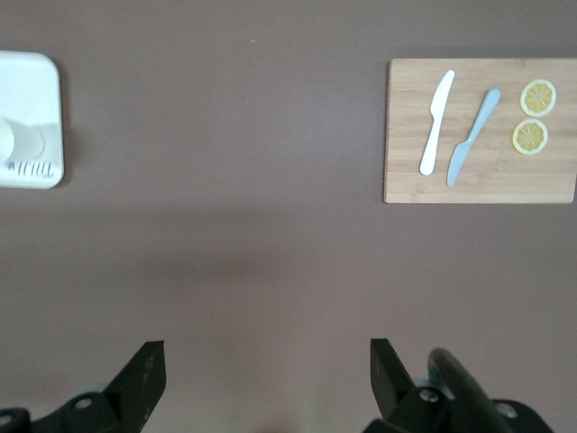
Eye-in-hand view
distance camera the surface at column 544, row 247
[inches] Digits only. 24.9
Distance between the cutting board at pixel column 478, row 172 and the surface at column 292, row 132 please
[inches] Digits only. 13.0
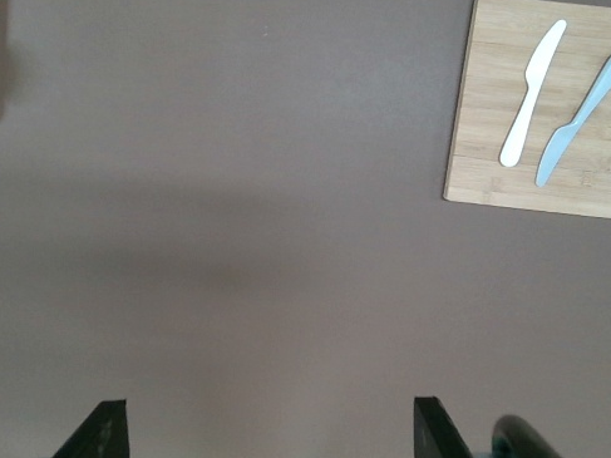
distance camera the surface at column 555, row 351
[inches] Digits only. 25.5
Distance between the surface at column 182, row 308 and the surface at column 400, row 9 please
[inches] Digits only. 18.1
